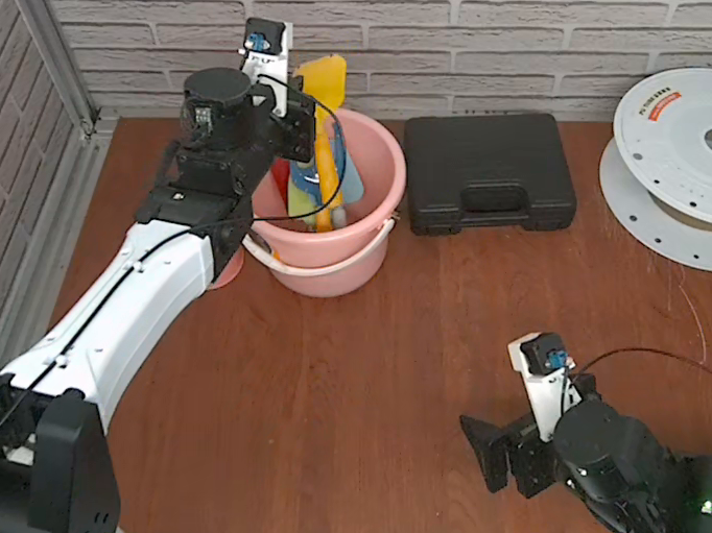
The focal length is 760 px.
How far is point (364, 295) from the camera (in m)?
1.012
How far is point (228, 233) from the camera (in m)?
0.623
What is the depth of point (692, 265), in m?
1.049
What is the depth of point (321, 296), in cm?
100.5
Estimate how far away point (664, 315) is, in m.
1.005
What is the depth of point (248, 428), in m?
0.901
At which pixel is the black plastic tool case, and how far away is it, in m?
(514, 170), 1.099 m
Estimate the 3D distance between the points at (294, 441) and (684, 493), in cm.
46.9
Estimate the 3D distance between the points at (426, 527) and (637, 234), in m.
0.501
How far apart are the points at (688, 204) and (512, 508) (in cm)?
44.6
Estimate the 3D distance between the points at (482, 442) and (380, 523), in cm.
22.7
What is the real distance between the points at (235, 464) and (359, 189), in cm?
37.4
